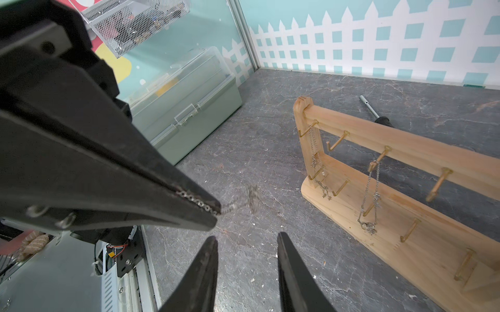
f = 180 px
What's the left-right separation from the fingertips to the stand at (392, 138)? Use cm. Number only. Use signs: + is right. +14.0
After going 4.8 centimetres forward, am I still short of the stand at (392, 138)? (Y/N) Y
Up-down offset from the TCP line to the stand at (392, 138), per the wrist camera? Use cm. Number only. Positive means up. +2.3
